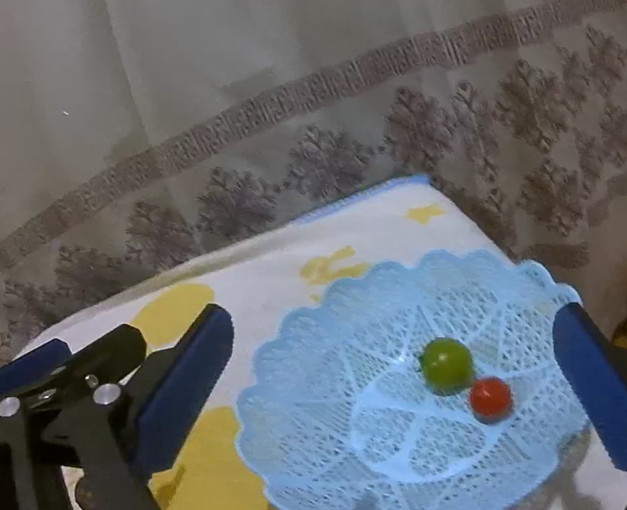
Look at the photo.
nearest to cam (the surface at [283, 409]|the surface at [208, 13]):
surface at [283, 409]
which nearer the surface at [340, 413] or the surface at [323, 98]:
surface at [340, 413]
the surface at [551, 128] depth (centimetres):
49.4
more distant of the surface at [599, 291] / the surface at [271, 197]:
surface at [599, 291]
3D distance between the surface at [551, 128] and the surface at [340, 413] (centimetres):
49.4
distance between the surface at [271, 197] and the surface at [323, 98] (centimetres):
17.6
